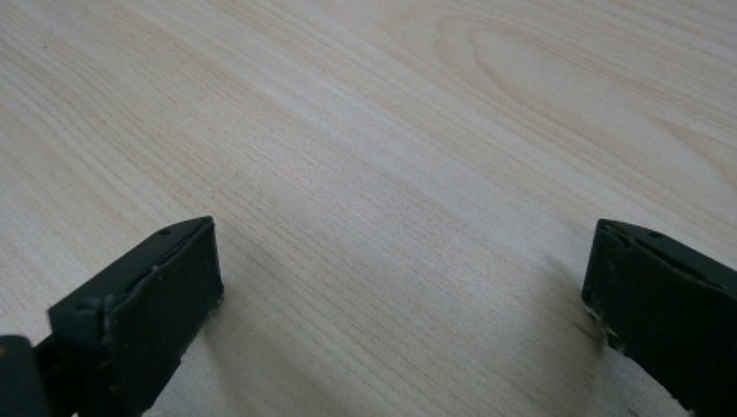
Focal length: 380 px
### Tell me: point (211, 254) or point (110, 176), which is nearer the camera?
Point (211, 254)

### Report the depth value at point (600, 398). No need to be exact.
9 cm

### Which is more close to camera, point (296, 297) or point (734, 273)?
Point (734, 273)

